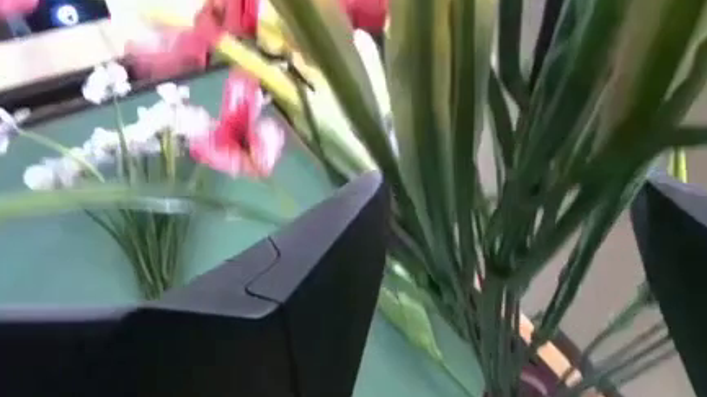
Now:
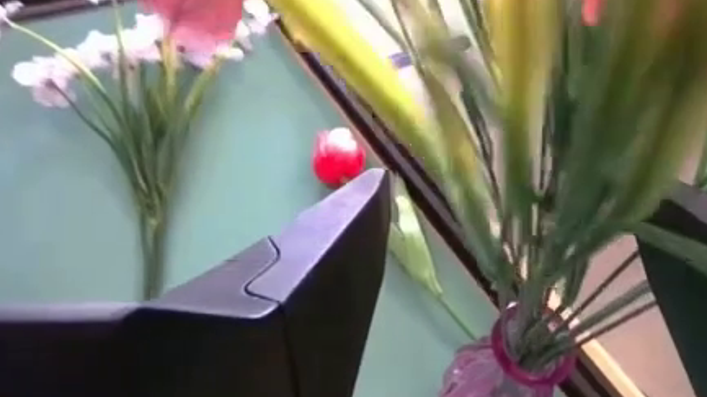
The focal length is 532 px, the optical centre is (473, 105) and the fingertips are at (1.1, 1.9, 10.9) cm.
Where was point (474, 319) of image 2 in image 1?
[472, 383]
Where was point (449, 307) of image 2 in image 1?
[449, 371]
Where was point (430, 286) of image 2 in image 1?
[429, 351]
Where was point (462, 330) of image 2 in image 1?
[463, 395]
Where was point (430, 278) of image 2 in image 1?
[429, 344]
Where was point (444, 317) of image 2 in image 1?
[445, 383]
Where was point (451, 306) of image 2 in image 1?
[450, 369]
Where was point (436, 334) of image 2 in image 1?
out of view
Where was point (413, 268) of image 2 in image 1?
[411, 332]
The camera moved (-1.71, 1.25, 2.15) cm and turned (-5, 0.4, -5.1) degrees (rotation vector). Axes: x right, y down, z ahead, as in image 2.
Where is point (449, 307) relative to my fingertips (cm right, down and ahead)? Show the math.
Same point in image 1: (449, 371)
Lens distortion: small
Without the rotation = (449, 371) rotated by (5, -0.4, 5.1) degrees = (426, 312)
Shift in x = 426 - 449 = -23 px
Pixels from centre = 426 - 473 = -47 px
Depth = (focal length · move right - pixels from centre · move ahead) / shift = (532 · (-1.71) - (-47) · 2.15) / (-23) = (-909.72 - (-101.05)) / (-23) = -808.67 / (-23) = 35.2 cm
Right of the camera = (x - centre x) · depth / focal length = (449 - 473) · 35.2 / 532 = -1.6 cm
Down from the camera = (y - centre y) · depth / focal length = (307 - 105) · 35.2 / 532 = 13.4 cm
Offset = (right, down, depth) - fingertips = (-1.6, 13.4, 35.2) - (1.1, 1.9, 10.9) = (-2.7, 11.5, 24.3) cm
Between the fingers? no
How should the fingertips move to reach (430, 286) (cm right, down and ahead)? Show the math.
Same point in image 1: (429, 351)
Lens distortion: small
Without the rotation = (429, 351) rotated by (5, -0.4, 5.1) degrees = (408, 292)
Shift in x = 408 - 430 = -22 px
Pixels from centre = 408 - 473 = -65 px
Depth = (focal length · move right - pixels from centre · move ahead) / shift = (532 · (-1.71) - (-65) · 2.15) / (-22) = (-909.72 - (-139.75)) / (-22) = -769.97 / (-22) = 35.0 cm
Right of the camera = (x - centre x) · depth / focal length = (430 - 473) · 35.0 / 532 = -2.8 cm
Down from the camera = (y - centre y) · depth / focal length = (286 - 105) · 35.0 / 532 = 11.9 cm
Offset = (right, down, depth) - fingertips = (-2.8, 11.9, 35.0) - (1.1, 1.9, 10.9) = (-3.9, 10.0, 24.1) cm
Between the fingers? no
